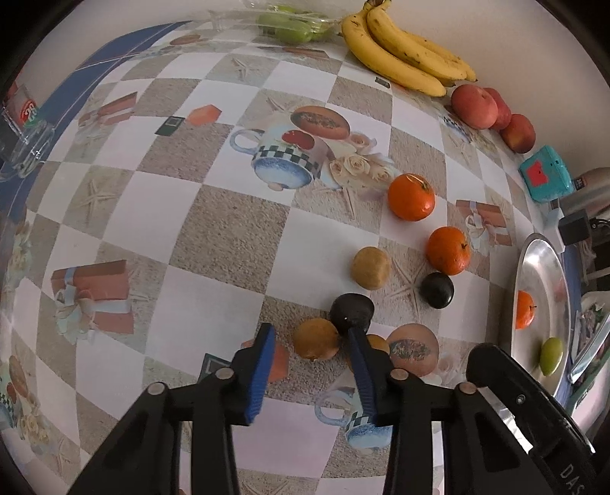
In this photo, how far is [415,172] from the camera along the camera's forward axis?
184 millimetres

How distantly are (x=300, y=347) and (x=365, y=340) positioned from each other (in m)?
0.037

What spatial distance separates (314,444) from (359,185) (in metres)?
0.189

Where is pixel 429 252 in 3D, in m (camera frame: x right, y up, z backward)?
(0.090, 0.011, -0.159)

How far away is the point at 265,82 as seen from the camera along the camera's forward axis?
0.576ft

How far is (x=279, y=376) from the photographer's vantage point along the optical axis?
0.129 m

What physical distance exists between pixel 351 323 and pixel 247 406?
7.5cm

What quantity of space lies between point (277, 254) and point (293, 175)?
0.061m

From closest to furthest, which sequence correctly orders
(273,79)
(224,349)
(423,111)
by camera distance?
(224,349)
(273,79)
(423,111)

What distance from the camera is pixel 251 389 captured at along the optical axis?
7.3 cm

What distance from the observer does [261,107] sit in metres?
0.169

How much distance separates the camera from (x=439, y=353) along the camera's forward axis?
6.03 inches

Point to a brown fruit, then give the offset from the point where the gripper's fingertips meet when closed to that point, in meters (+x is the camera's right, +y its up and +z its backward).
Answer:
(316, 339), offset (0.004, -0.003, 0.011)

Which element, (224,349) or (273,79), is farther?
(273,79)

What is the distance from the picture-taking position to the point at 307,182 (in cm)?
16.1

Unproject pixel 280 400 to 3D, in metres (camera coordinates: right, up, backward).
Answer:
(-0.017, -0.080, -0.125)

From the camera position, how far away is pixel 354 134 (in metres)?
0.180

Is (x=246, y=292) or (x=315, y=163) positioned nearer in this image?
(x=246, y=292)
